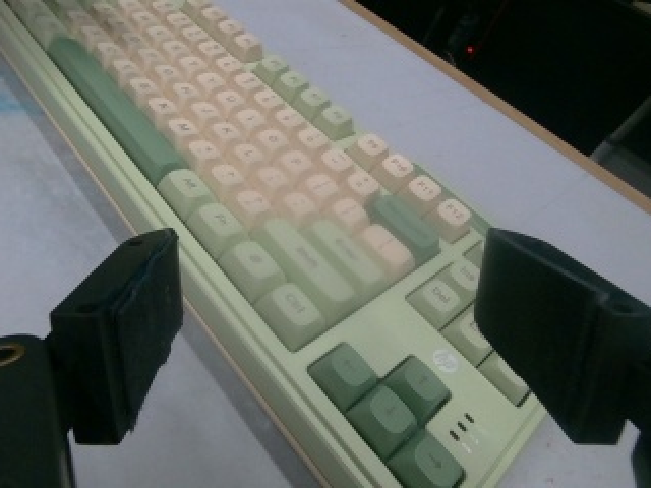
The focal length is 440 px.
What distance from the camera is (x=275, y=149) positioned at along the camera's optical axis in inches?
8.64

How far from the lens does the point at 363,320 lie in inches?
6.78

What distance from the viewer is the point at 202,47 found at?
0.857 feet

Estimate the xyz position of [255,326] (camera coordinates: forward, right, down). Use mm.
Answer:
(156, -25, 29)

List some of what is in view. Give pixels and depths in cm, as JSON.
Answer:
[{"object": "keyboard", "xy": [271, 161], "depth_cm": 21.8}]

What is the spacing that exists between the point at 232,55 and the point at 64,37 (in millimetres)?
97

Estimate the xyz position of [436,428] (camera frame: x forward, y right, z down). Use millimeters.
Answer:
(152, 37, 62)

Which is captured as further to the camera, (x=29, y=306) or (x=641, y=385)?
(x=29, y=306)

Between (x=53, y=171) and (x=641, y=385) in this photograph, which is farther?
(x=53, y=171)

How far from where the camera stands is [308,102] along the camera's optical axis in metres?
0.25

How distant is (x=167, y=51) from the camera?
0.25 metres

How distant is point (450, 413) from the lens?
0.16 m

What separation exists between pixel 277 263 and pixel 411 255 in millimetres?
63

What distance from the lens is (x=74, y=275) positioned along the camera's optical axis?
0.17 metres

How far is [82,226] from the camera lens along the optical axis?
0.604ft

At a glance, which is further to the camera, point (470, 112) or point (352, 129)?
point (470, 112)

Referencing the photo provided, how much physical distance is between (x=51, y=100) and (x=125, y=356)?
200 millimetres

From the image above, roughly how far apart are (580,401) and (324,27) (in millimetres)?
458
